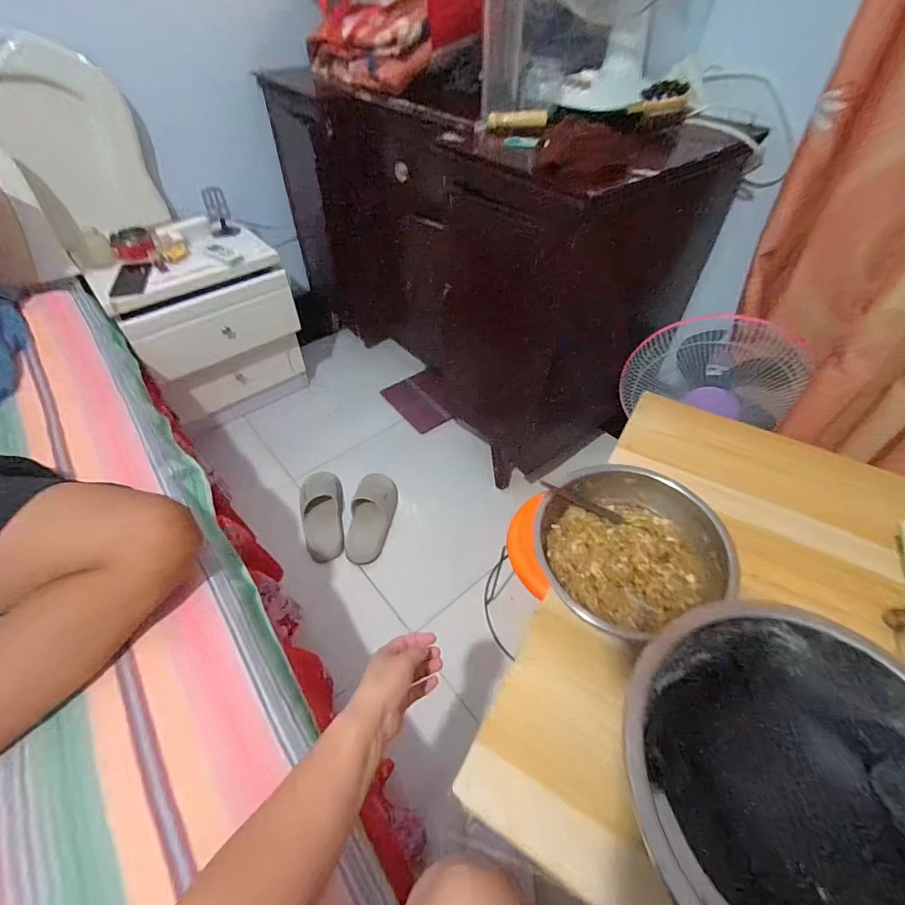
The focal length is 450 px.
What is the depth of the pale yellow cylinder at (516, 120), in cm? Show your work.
Edges: (485, 123), (548, 118)
Actual size ≈ 12.6 cm
Size in the image = √((548 - 485)² + (123 - 118)²) = 63 px
Depth = focal length × actual size / size in the image = 450 × 12.6 / 63 = 90.0 cm
